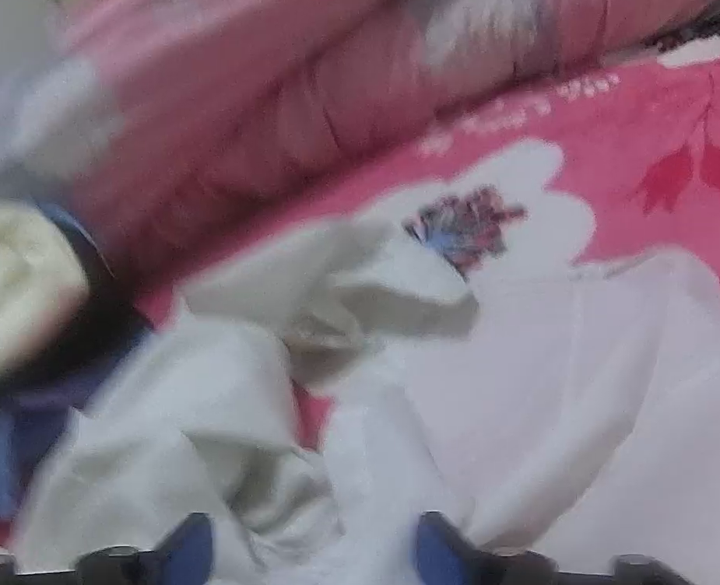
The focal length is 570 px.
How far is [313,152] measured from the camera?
602 mm

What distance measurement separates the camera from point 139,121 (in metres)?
0.517

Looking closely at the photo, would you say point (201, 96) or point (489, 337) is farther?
point (201, 96)

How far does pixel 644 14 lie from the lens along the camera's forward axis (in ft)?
1.628

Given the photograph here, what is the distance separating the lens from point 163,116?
0.524 metres

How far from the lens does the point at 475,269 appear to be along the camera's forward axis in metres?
0.348

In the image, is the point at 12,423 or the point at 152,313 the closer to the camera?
the point at 12,423

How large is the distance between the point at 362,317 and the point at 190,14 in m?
0.356

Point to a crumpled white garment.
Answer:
(594,414)

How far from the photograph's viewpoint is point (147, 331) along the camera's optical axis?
0.528 metres

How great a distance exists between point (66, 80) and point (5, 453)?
35.9cm

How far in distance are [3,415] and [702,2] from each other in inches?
29.48

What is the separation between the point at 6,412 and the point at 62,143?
0.279 meters

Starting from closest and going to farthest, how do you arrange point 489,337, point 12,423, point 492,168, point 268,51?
point 489,337 → point 12,423 → point 492,168 → point 268,51

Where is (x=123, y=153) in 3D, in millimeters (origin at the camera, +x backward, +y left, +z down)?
(-531, 227, -143)

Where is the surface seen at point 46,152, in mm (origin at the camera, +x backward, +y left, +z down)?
(-514, 306, -151)

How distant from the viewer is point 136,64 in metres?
0.488

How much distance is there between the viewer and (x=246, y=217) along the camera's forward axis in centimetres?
65.6
